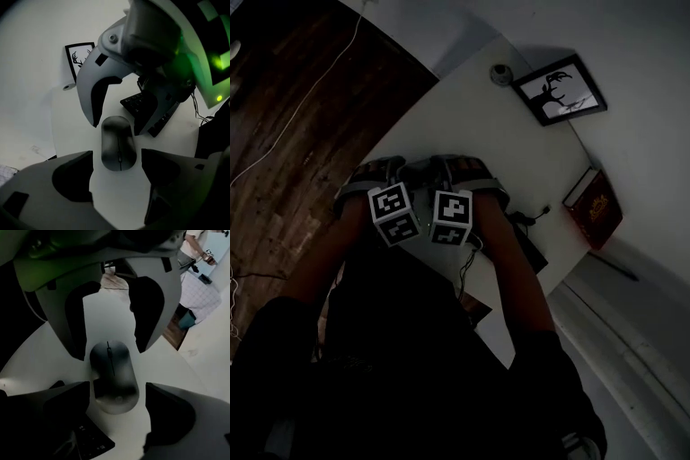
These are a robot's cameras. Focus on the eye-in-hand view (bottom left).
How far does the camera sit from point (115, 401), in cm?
8 cm

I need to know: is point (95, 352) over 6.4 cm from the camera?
Yes

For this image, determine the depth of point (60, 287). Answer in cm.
5 cm

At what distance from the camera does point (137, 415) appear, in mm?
99 mm

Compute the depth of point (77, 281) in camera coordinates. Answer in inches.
2 in

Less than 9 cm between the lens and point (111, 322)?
No

